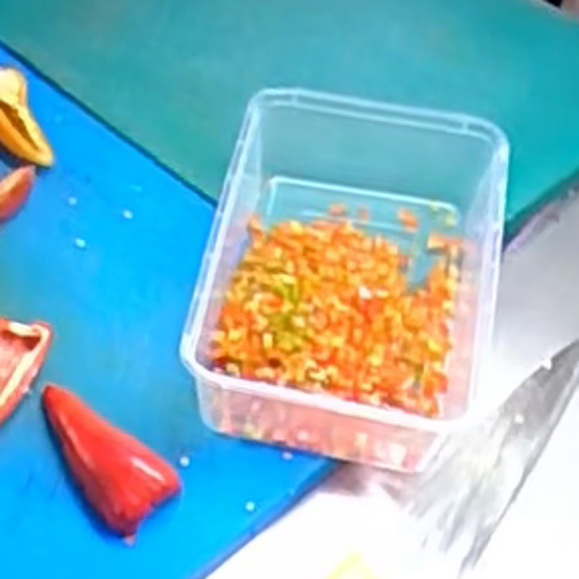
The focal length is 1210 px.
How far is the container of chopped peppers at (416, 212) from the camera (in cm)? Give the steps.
Endpoints: (385, 102), (307, 454)
True size ≈ 20.0 cm
Apparent size = √((385 - 307)² + (454 - 102)²) = 361 px
Depth = focal length × true size / apparent size = 1210 × 20.0 / 361 = 67.0 cm
